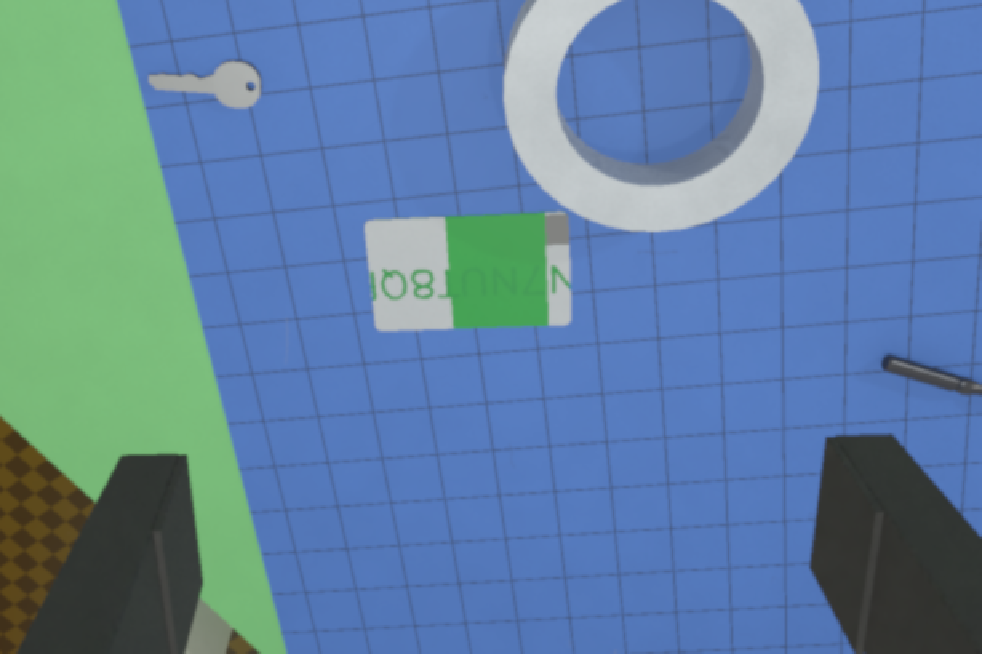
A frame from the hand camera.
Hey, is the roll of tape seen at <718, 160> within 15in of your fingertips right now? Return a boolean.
True
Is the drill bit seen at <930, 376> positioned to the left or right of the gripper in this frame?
Right.
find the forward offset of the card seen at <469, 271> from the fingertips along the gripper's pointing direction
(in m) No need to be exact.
Roughly 0.30m.
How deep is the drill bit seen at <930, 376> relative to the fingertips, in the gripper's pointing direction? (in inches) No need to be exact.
Roughly 11in.
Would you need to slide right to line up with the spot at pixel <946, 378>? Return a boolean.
True
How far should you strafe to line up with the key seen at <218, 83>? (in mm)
90mm to the left.
